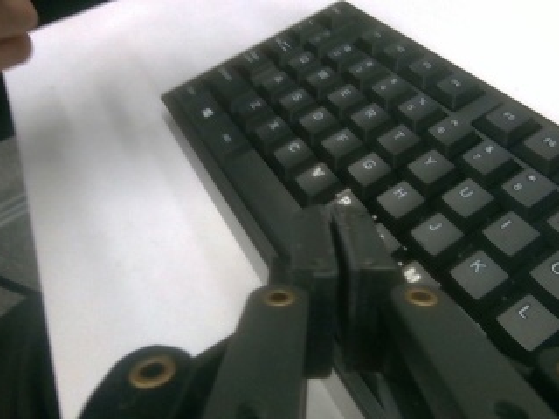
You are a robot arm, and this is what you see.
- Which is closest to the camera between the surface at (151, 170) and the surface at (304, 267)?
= surface at (304, 267)
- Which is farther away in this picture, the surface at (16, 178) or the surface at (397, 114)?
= surface at (16, 178)
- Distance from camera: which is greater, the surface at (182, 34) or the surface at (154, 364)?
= surface at (182, 34)
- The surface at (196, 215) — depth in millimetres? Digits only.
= 178
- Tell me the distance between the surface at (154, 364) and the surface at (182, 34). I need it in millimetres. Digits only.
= 266
